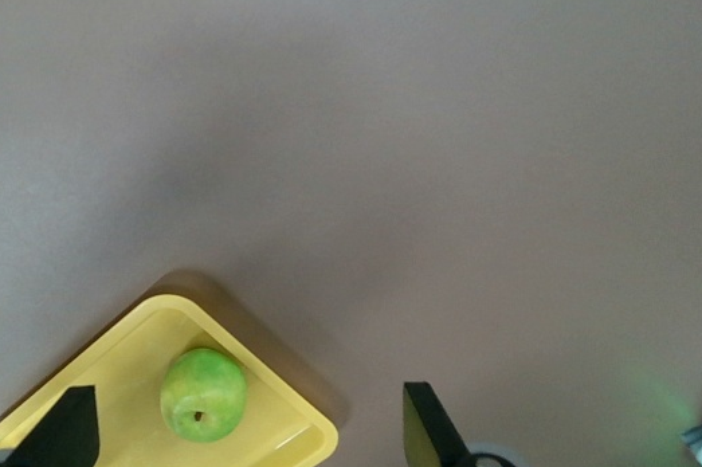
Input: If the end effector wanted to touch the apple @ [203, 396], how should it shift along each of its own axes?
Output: left: 5.9cm; down: 14.4cm; forward: 28.3cm
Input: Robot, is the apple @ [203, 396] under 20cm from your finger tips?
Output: no
